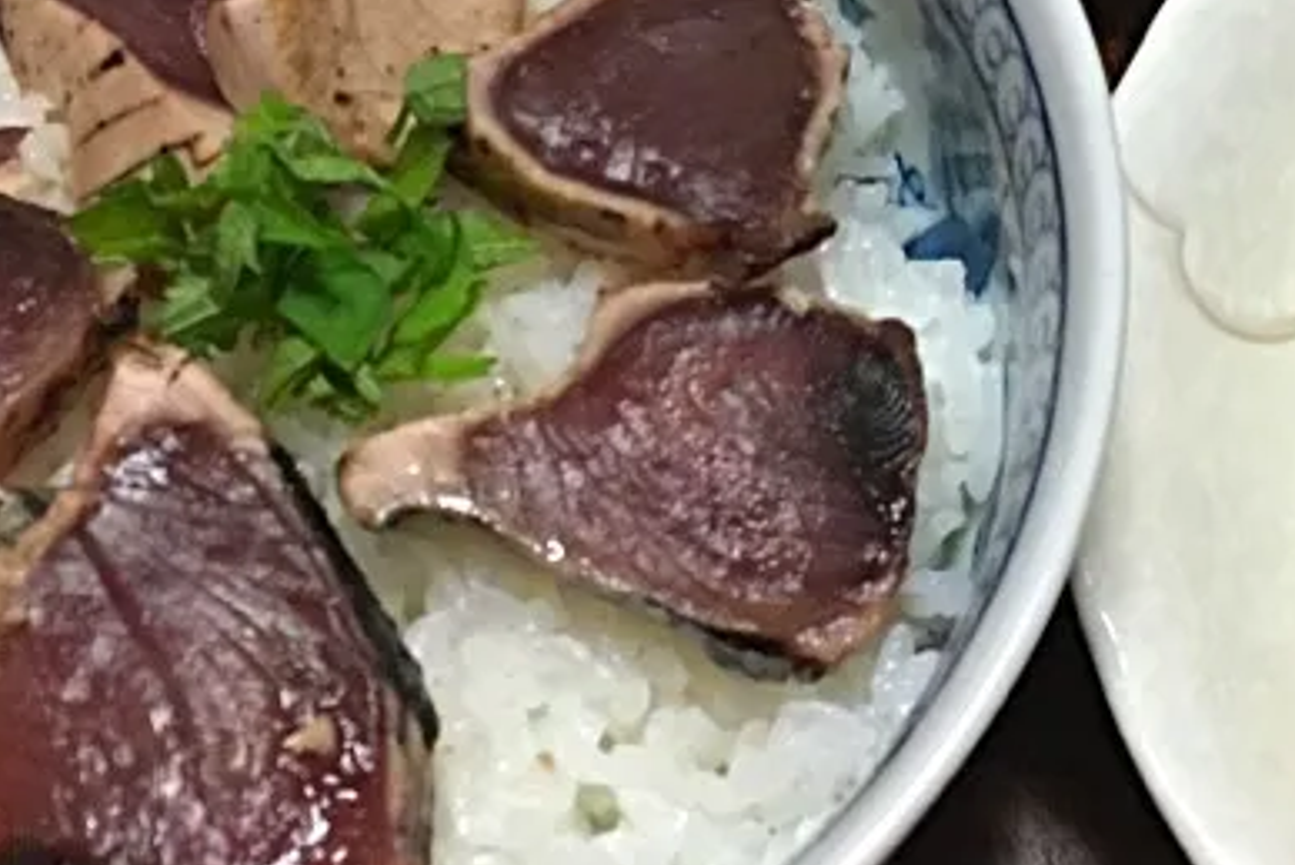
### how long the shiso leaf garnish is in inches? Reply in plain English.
Maybe 1.6 inches.

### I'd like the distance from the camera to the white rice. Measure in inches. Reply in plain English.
Maybe 11.0 inches.

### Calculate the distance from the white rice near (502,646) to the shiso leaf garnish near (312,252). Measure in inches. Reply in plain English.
I get 1.6 inches.

